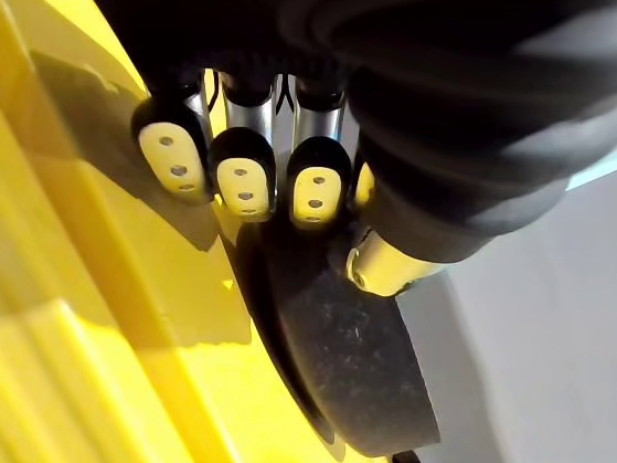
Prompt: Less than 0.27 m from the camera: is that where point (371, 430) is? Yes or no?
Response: yes

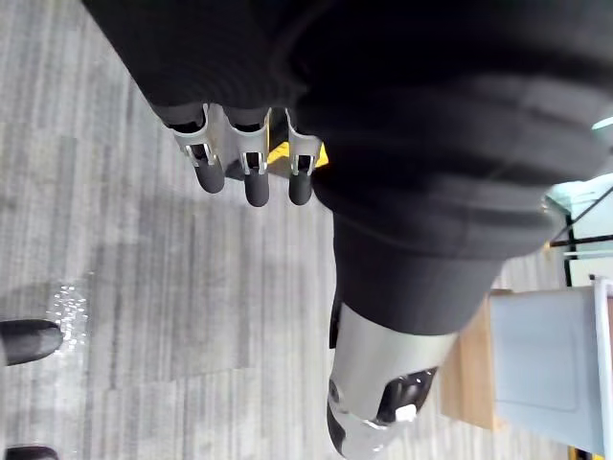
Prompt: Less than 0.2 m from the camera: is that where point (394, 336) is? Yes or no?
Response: yes

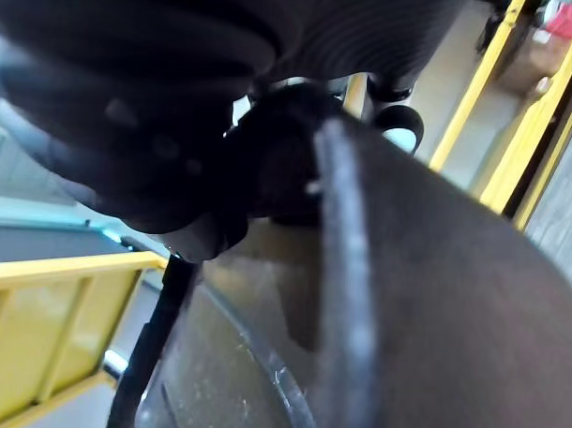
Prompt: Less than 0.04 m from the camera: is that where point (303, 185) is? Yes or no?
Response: no

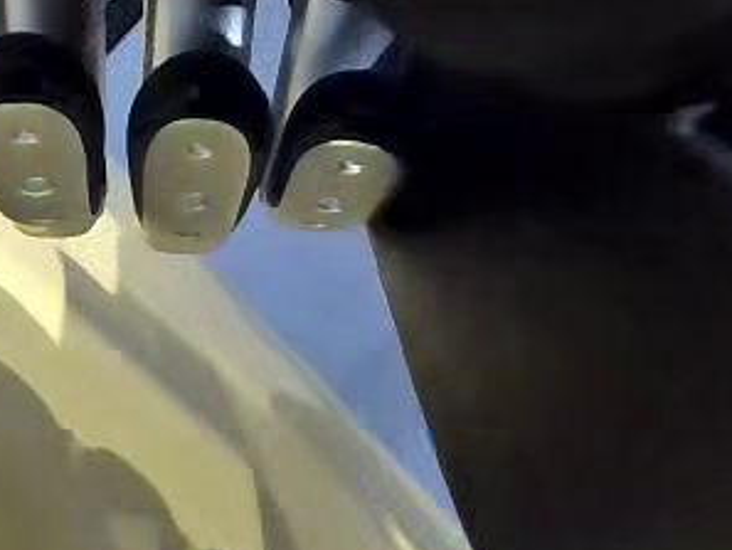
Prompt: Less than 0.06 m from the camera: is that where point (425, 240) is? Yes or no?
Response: no

